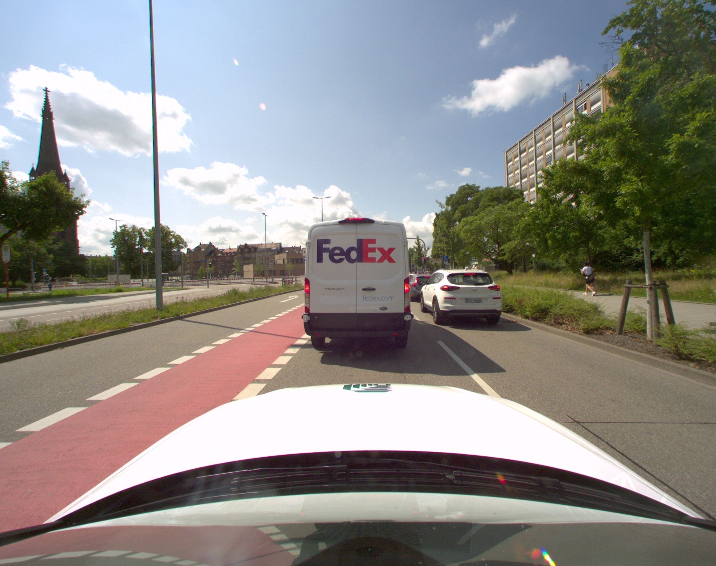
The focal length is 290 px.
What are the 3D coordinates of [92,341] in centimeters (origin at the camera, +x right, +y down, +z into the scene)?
(-610, 132, 688)

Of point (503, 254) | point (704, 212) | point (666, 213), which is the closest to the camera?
point (704, 212)

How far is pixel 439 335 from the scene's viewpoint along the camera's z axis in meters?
7.24

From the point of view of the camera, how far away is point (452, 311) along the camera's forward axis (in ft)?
26.4

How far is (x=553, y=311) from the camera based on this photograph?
782 centimetres

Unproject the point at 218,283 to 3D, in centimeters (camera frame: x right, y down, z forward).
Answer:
(-2797, 2, 5922)

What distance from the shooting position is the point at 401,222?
5.48 m

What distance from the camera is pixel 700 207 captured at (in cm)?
1222

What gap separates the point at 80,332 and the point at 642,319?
12.6 meters

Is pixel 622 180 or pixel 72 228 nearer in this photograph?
pixel 622 180

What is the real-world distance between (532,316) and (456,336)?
133 inches

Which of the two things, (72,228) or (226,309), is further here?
(72,228)

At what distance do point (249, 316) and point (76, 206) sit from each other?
2488 centimetres

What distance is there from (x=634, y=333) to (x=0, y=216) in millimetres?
37334

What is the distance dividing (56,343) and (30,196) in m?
25.8

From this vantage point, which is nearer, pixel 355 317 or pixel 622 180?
pixel 355 317

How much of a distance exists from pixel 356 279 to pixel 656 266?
103 feet

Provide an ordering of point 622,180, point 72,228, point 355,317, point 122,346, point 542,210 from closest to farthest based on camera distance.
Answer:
point 355,317
point 622,180
point 122,346
point 542,210
point 72,228

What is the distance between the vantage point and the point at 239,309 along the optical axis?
1284 centimetres

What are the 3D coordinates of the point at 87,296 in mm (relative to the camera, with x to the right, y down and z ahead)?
(-20753, 1018, 22924)

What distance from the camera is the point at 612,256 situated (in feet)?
85.3

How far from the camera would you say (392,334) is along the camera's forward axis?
5.15 metres

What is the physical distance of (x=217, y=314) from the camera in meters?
11.4
